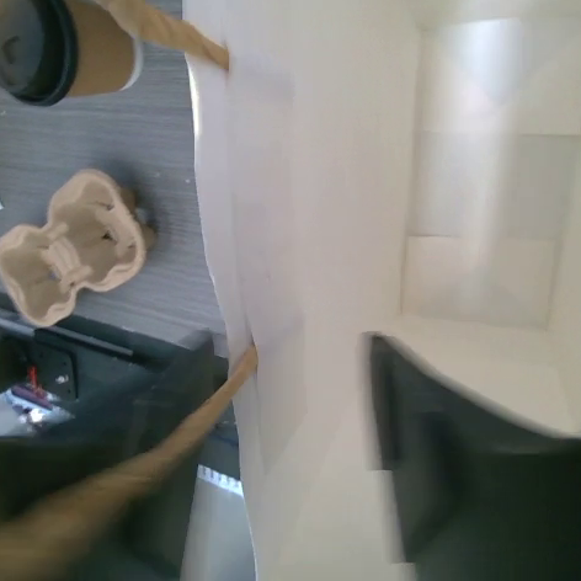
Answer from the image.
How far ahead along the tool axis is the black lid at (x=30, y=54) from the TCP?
10.0in.
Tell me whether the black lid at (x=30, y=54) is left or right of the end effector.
Left.
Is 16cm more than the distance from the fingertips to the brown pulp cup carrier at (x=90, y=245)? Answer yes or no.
No.
